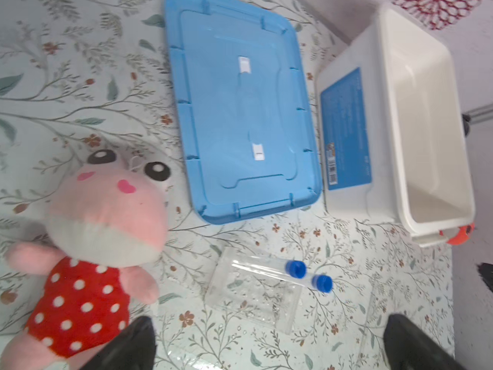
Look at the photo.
Q: Is the statement 'the pink plush near (107, 215) is to the left of the gripper, as the camera sees it' true or false?
A: true
Q: Suppose a coordinate system puts the blue label near (342, 101) at a lower x than the pink plush near (107, 215). Toward which image side, right or left, does x increase?
A: left
Q: In Hebrew reading order, which of the blue label near (342, 101) or the blue lid near (243, 108) would be read first?
A: the blue label
Q: Which direction should the pink plush near (107, 215) be pushed, toward the camera or away from the camera, so it ends up the same distance from the lens as the blue label near (342, 101)?
A: away from the camera
